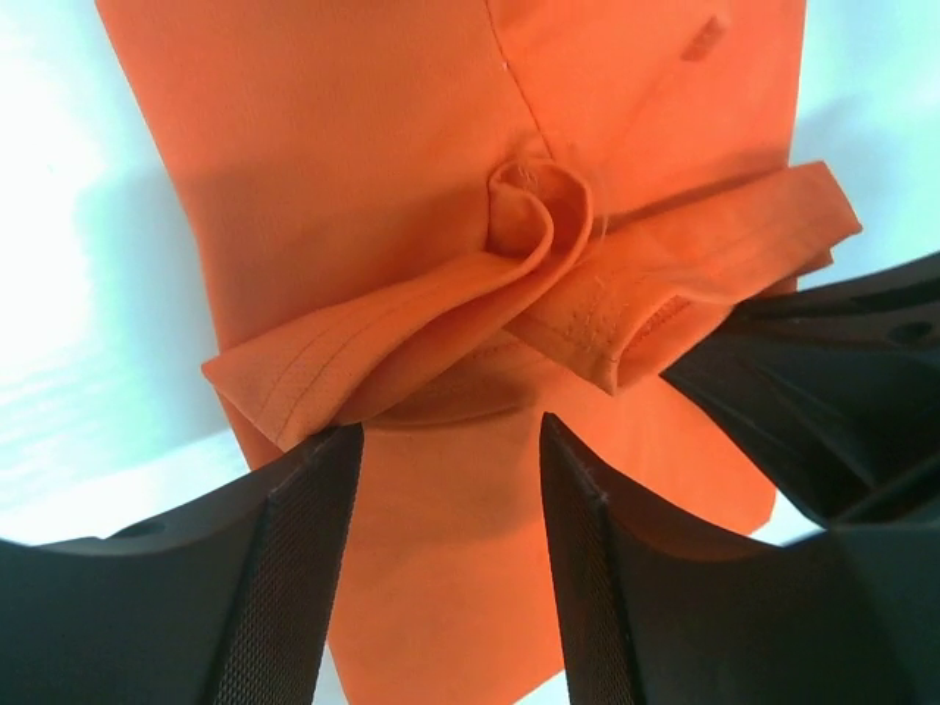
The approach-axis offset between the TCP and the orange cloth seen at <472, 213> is 4 centimeters.
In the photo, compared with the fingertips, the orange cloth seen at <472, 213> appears higher.
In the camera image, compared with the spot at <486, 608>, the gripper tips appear higher.
